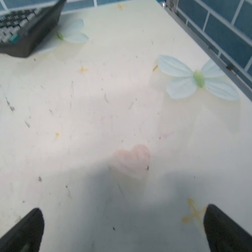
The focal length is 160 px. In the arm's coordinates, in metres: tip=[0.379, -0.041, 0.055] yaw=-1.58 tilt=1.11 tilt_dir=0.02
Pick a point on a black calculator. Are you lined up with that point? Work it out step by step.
Black calculator: pixel (17, 31)
Where the gripper would land if it went straight down: (123, 223)
Error right in the image ≈ -0.166 m
Error up in the image ≈ 0.243 m
Image right, in the arm's axes = (cos(yaw), sin(yaw)) = (cos(-1.58), sin(-1.58)) = (-0.009, -1.000)
Image up, in the arm's axes = (-sin(yaw), cos(yaw)) = (1.000, -0.009)
Move = error right * image right + error up * image up = -0.166 * (-0.009, -1.000) + 0.243 * (1.000, -0.009) = (0.244, 0.164) m
New position = tip + move = (0.379, -0.041) + (0.244, 0.164) = (0.623, 0.123) m
Length of the move = sqrt(0.244^2 + 0.164^2) = 0.294 m
Lined up (within 0.02 m)? 0.294 >= 0.02, so no
